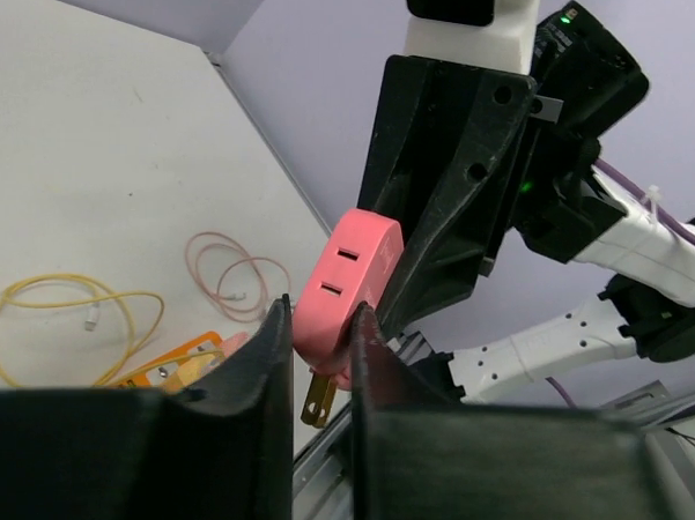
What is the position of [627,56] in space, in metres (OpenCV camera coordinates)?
(0.146, -0.107, 0.233)

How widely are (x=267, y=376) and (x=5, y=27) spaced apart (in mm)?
671

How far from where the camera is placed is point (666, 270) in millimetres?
384

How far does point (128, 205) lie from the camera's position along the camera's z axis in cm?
52.9

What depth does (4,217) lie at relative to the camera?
0.408 metres

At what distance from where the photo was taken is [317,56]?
0.865m

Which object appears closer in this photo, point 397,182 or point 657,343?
point 397,182

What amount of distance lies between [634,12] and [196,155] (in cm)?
67.3

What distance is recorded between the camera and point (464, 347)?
2.822 ft

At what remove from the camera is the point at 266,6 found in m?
0.889

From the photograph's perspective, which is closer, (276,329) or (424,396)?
(424,396)

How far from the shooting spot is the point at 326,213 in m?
0.926

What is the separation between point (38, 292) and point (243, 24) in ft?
2.390

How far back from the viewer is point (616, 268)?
0.374m

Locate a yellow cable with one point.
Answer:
(59,302)

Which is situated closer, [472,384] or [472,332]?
[472,384]

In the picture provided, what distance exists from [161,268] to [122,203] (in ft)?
0.295

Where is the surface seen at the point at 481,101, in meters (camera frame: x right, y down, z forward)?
(0.055, -0.065, 0.183)
